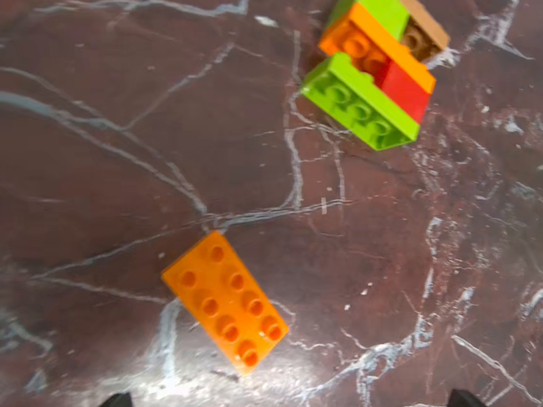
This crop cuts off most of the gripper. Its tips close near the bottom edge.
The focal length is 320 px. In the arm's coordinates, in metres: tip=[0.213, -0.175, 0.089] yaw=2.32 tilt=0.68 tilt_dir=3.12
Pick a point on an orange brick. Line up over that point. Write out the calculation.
Orange brick: pixel (208, 278)
Spot straight below the gripper: (221, 337)
Offset right in the picture: about -0.006 m
Offset up in the picture: about 0.026 m
Picture right, in the arm's axes = (cos(yaw), sin(yaw)) = (cos(2.32), sin(2.32)) = (-0.681, 0.732)
Picture up, in the arm's axes = (-sin(yaw), cos(yaw)) = (-0.732, -0.681)
Move = offset right * picture right + offset up * picture up = -0.006 * (-0.681, 0.732) + 0.026 * (-0.732, -0.681) = (-0.015, -0.022) m
Goal = tip + move = (0.213, -0.175) + (-0.015, -0.022) = (0.198, -0.197) m
Length of the move = sqrt((-0.015)^2 + (-0.022)^2) = 0.027 m
Lined up already (within 0.02 m)? 0.027 >= 0.02, so no
